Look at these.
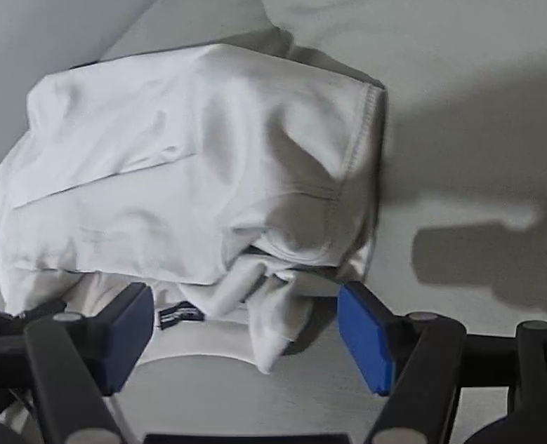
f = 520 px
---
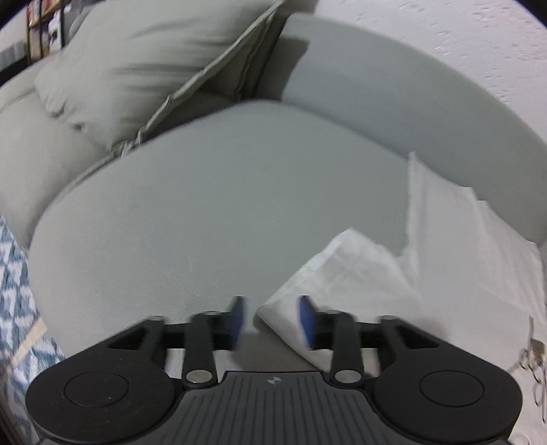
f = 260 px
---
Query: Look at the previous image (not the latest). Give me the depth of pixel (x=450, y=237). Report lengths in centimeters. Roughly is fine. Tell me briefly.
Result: 19 centimetres, roughly.
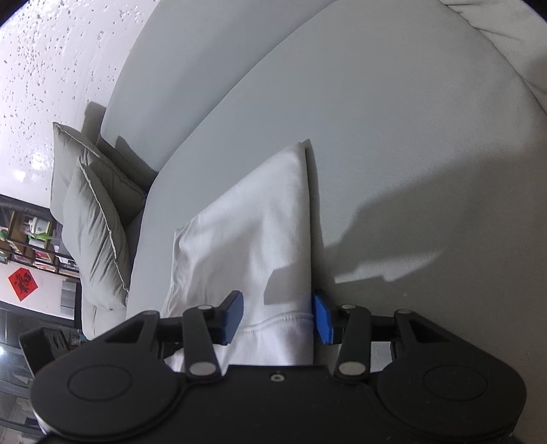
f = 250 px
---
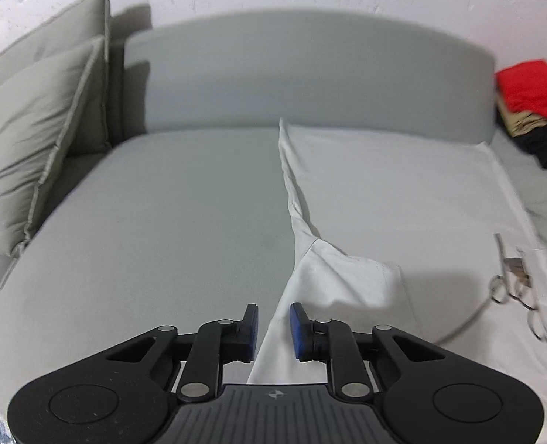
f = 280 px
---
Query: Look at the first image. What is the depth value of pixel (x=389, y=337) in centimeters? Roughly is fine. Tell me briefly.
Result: 10 centimetres or so.
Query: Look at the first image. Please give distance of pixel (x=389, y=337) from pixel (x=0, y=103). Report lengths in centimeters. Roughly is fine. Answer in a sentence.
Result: That's roughly 65 centimetres.
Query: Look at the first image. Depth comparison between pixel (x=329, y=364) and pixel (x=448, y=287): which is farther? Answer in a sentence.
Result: Pixel (x=329, y=364) is further.
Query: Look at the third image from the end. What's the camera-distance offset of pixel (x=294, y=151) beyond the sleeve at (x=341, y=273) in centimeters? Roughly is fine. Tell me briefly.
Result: Approximately 15 centimetres.
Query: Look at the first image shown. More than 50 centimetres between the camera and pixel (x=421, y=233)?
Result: no
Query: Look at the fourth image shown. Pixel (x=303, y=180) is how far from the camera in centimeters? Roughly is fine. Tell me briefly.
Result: Roughly 36 centimetres from the viewpoint.
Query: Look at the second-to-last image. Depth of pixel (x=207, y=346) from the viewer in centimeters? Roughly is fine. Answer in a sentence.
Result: Its depth is about 7 centimetres.
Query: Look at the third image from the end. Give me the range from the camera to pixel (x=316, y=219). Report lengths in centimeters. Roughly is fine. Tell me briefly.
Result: Maybe 31 centimetres.
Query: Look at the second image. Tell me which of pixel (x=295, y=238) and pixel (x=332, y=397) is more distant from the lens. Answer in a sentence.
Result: That would be pixel (x=295, y=238).
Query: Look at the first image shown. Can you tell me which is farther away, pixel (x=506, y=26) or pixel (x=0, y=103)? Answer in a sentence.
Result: It would be pixel (x=0, y=103).
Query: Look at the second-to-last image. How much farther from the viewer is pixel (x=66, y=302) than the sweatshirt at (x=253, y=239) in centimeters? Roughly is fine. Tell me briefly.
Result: 194 centimetres more distance.
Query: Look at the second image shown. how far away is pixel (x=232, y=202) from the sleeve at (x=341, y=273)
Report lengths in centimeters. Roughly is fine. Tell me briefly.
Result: Roughly 16 centimetres.
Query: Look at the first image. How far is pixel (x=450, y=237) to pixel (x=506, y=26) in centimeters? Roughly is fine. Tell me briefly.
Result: 8 centimetres
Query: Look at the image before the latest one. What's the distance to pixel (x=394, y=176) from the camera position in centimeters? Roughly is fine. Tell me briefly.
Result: 14 centimetres.
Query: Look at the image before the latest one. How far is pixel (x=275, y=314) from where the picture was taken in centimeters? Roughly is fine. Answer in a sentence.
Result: It's about 15 centimetres away.
